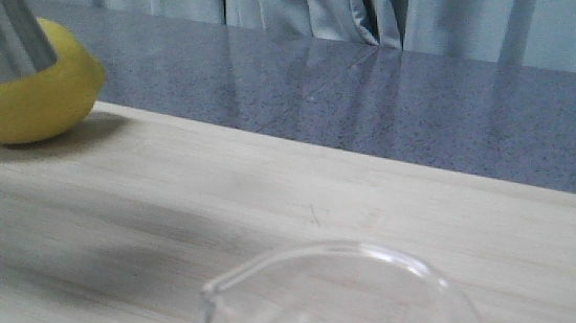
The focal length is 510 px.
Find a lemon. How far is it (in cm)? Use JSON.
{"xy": [43, 104], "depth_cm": 26.9}
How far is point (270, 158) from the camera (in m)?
0.288
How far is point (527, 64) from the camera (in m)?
0.564
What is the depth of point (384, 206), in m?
0.247
